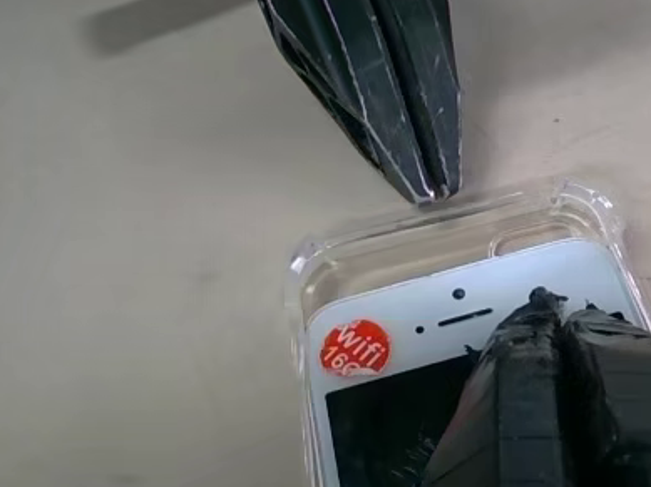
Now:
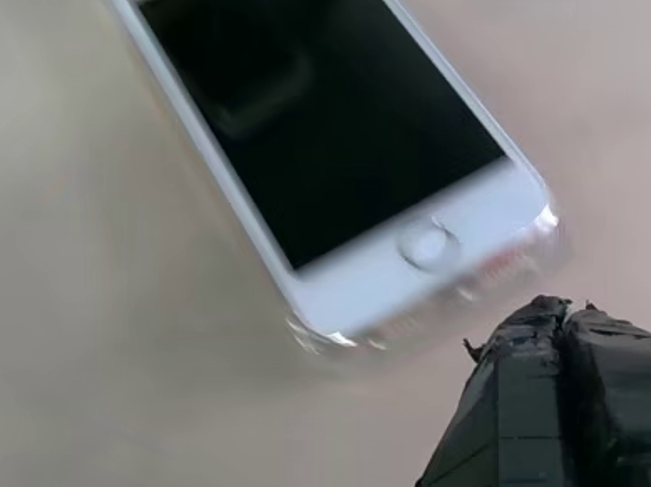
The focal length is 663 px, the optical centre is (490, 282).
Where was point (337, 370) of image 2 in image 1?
out of view
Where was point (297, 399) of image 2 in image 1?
out of view
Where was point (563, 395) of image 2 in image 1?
on the gripper
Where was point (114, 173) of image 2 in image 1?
out of view
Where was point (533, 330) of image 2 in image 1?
on the gripper
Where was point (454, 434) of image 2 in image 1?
on the gripper
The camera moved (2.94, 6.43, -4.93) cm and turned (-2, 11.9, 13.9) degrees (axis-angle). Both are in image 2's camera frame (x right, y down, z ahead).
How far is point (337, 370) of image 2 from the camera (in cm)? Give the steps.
Same point in image 1: out of view, so can't triangulate
Depth ≈ 13.0 cm
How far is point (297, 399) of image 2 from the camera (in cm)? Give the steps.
Same point in image 1: out of view, so can't triangulate
Depth ≈ 12.7 cm
